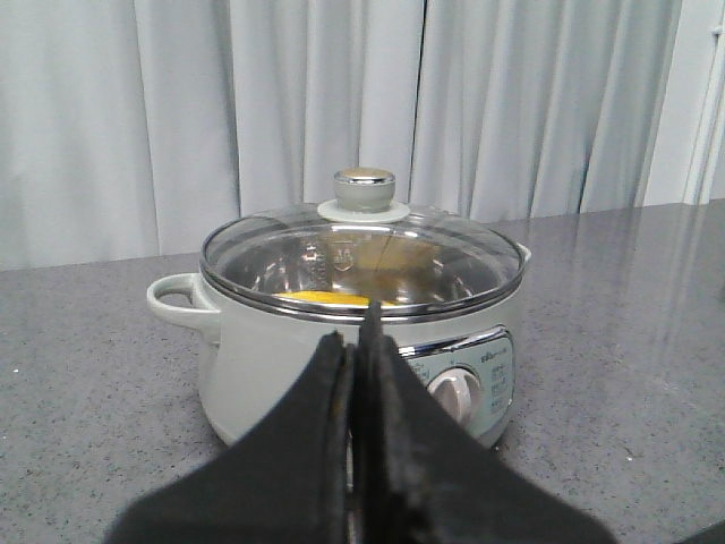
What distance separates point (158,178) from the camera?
30 inches
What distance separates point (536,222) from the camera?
40 inches
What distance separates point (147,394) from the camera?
19 inches
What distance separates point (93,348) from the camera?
21 inches
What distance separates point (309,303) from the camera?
13 inches
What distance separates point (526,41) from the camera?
37 inches
